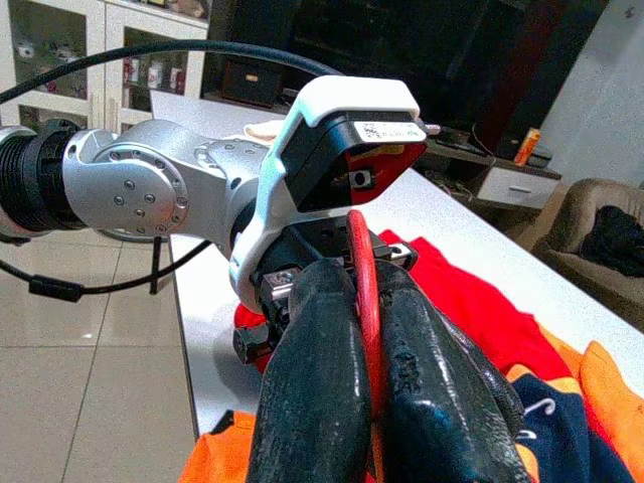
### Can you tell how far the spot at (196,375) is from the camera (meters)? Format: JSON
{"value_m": 0.342}

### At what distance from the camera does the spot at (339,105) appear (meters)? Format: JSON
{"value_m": 0.131}

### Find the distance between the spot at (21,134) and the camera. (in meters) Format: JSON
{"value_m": 0.241}

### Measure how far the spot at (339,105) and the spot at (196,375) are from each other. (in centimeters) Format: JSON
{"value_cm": 28.6}

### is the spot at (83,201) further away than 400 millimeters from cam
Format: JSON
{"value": false}

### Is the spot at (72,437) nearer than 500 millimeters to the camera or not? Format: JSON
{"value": false}

